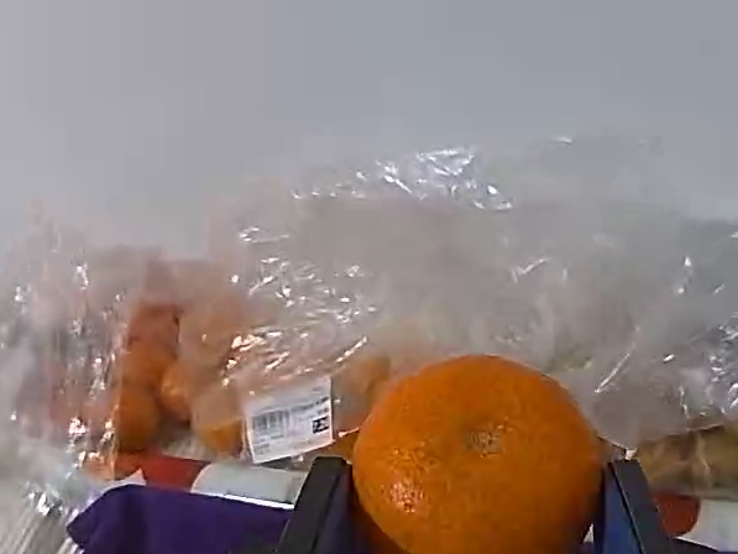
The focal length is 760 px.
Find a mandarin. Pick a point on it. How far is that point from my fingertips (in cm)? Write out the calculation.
Where the fingertips would meet: pixel (481, 496), depth ≈ 12.9 cm
Mandarin: pixel (477, 476), depth ≈ 10.6 cm
Ahead = object depth - fingertip depth = 10.6 - 12.9 = -2.3 cm
Right of the fingertips ≈ -0.1 cm
Down from the fingertips ≈ -0.9 cm
Distance = √(ahead² + right² + down²) = √((-2.3)² + (-0.1)² + (-0.9)²) = 2.5 cm
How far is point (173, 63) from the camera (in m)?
0.383
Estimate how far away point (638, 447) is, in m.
0.342
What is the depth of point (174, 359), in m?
0.432
